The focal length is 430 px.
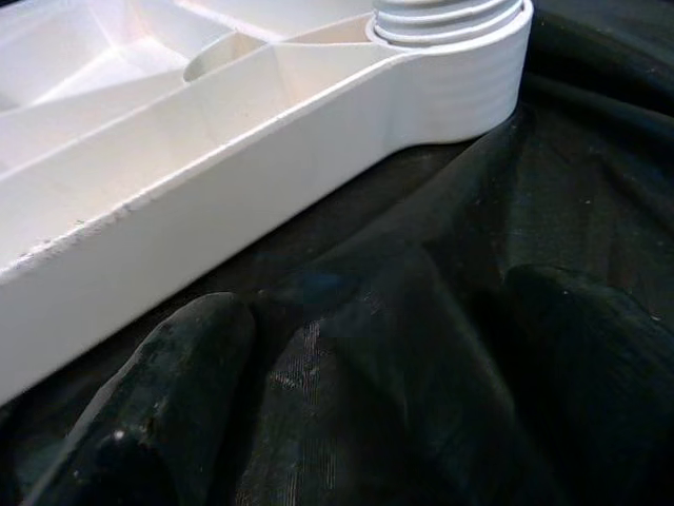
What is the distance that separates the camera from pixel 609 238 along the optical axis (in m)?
0.110

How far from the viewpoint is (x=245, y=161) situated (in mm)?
106

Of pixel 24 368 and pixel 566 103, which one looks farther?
pixel 566 103

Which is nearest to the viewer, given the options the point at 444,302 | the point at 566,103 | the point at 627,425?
the point at 627,425

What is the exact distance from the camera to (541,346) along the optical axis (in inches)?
3.18

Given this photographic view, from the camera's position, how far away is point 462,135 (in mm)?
140

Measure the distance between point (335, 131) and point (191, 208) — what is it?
0.044m

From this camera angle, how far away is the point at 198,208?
0.105 meters

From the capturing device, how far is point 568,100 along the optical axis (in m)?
0.143

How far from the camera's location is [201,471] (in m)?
0.070

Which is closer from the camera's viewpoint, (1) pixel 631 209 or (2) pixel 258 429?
(2) pixel 258 429

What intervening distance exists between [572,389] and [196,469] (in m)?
0.063

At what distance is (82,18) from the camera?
276 mm

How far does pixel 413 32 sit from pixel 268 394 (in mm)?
104

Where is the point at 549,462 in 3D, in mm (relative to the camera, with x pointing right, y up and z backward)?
(36, -36, -72)

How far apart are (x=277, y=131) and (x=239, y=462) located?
0.244 ft

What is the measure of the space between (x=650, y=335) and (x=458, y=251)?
0.046 metres

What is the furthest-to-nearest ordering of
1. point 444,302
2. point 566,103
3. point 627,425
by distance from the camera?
point 566,103 → point 444,302 → point 627,425

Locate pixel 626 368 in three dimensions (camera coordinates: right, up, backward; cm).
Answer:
(4.3, -1.8, -6.2)

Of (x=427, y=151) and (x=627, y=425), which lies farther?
(x=427, y=151)

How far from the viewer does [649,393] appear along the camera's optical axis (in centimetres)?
5.9

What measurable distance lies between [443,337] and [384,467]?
0.092ft

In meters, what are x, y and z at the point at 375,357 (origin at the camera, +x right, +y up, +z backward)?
(0.008, -0.022, -0.087)
